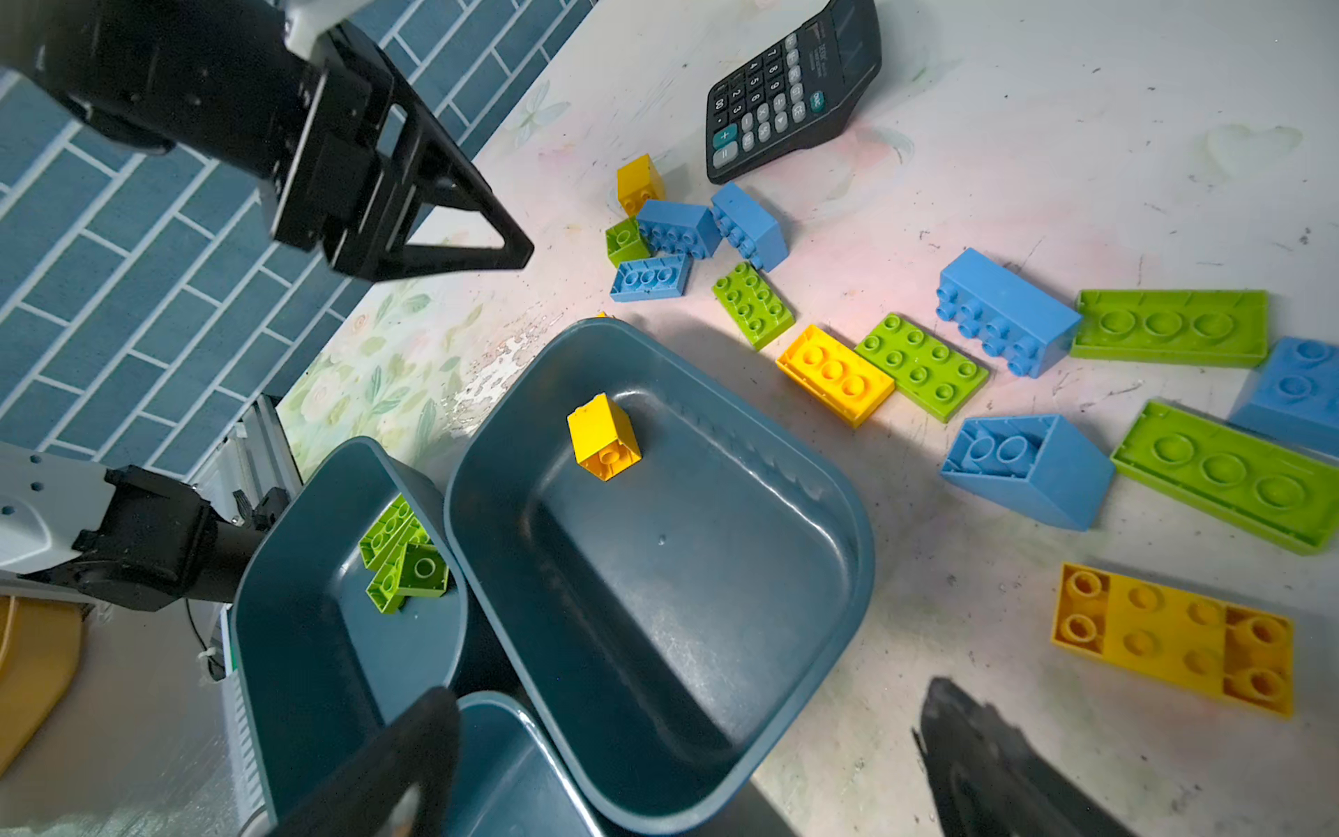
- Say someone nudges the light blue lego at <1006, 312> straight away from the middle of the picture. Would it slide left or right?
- Right.
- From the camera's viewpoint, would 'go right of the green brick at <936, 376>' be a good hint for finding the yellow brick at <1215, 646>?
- Yes.
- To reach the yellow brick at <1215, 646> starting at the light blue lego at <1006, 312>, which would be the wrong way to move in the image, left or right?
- Left.
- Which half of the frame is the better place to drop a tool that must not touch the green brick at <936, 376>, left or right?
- Left.
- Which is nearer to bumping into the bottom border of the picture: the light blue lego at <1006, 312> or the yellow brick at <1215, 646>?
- The yellow brick.
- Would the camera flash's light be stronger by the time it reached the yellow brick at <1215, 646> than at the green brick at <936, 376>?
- Yes.
